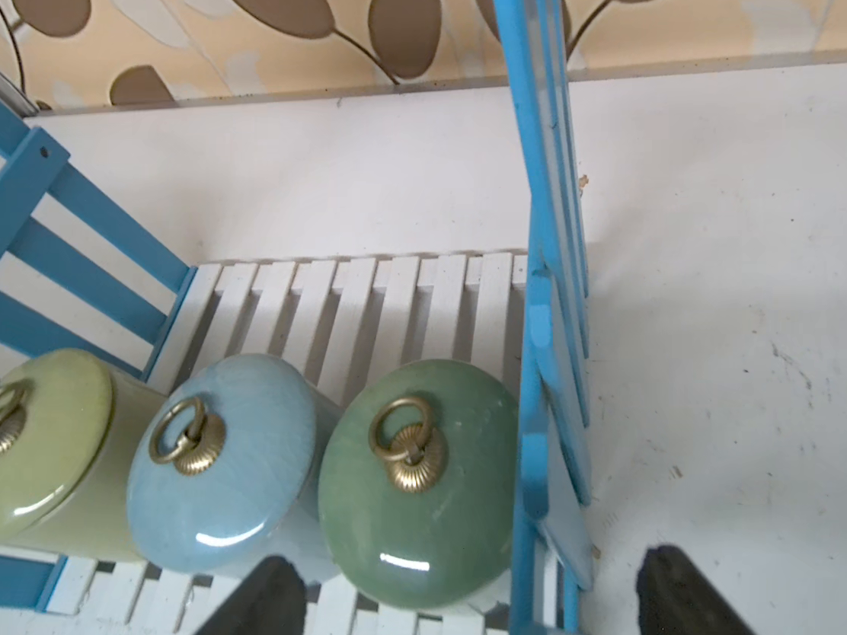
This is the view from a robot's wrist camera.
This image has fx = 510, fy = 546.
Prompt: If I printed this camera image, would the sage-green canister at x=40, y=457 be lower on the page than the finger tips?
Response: no

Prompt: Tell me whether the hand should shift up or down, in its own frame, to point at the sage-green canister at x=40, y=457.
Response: down

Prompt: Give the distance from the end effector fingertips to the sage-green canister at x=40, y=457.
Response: approximately 22.0 cm

